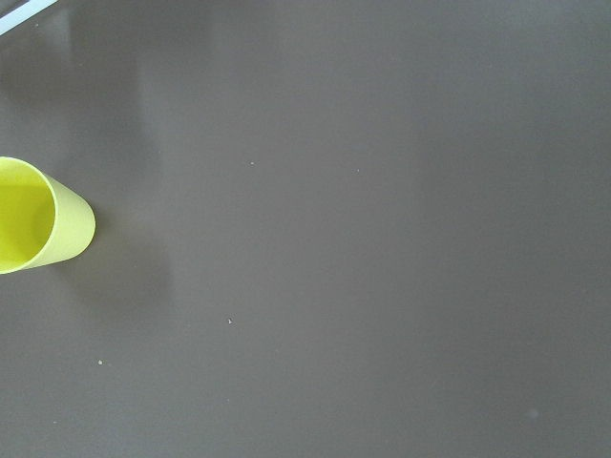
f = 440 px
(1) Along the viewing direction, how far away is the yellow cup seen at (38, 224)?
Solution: Roughly 35.9 cm from the viewpoint.
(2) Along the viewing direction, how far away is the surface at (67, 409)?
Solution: Roughly 35.4 cm from the viewpoint.
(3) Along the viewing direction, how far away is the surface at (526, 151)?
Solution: Roughly 38.6 cm from the viewpoint.
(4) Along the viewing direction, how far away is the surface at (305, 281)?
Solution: Roughly 37.0 cm from the viewpoint.
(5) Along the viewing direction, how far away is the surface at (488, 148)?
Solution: Roughly 38.5 cm from the viewpoint.
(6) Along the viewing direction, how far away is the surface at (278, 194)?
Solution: Roughly 37.4 cm from the viewpoint.
